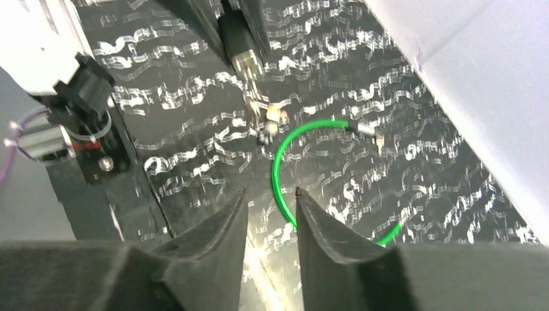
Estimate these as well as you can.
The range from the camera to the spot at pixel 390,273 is 4.4 centimetres.
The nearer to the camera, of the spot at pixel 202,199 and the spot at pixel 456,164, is the spot at pixel 202,199.
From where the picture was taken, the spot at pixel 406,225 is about 56.0 centimetres away.
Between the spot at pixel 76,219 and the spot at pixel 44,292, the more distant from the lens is the spot at pixel 76,219.
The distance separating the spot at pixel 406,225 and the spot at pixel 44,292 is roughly 61.5 centimetres.
